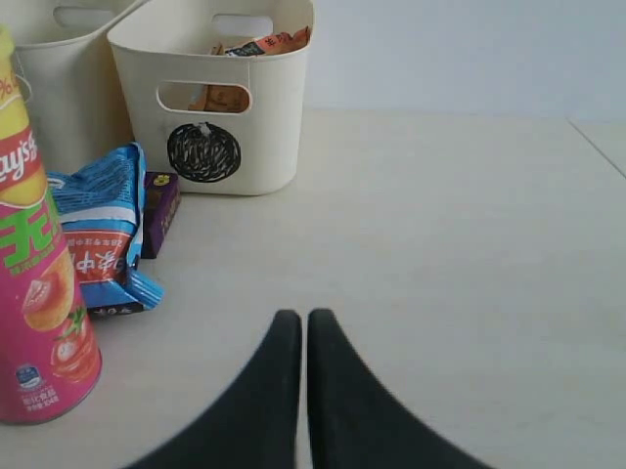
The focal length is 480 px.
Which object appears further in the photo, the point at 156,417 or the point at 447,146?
the point at 447,146

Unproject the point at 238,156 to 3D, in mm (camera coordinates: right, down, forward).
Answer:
(-67, -53, 443)

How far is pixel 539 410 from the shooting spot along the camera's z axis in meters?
0.297

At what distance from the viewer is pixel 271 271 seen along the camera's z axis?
0.390 metres

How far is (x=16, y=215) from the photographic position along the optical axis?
8.07 inches

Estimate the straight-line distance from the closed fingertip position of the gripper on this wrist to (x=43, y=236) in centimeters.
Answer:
15.8

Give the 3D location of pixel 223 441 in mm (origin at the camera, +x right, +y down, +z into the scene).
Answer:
(-12, 30, 65)

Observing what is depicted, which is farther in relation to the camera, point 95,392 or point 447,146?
point 447,146

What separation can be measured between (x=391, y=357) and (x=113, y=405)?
0.176m

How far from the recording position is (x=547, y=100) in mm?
646

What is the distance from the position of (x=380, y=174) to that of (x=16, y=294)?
1.225 ft

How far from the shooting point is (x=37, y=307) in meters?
0.231

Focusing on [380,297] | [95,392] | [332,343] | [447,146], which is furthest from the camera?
[447,146]

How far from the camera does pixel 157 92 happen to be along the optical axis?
0.411m

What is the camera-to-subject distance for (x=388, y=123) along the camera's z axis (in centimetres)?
62.6

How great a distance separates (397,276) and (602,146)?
0.375m

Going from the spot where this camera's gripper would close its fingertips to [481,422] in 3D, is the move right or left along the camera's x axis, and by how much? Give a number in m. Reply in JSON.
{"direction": "right", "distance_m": 0.102}

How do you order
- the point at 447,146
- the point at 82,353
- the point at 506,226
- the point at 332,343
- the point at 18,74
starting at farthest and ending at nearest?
1. the point at 447,146
2. the point at 506,226
3. the point at 18,74
4. the point at 82,353
5. the point at 332,343

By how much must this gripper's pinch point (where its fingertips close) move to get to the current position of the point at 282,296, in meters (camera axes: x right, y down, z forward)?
(-0.022, 0.031, 0.246)

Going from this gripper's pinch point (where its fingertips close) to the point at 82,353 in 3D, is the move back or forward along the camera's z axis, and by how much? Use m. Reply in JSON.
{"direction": "forward", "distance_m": 0.148}

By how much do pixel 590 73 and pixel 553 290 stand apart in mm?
377

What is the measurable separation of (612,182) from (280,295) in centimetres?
39.5

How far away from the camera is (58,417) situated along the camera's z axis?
280 millimetres

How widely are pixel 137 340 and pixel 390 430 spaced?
29.5cm

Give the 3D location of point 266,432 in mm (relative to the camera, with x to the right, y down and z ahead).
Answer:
(-6, 30, 67)

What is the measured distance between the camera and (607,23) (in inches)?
23.04

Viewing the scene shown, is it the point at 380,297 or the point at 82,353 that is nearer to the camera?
the point at 82,353
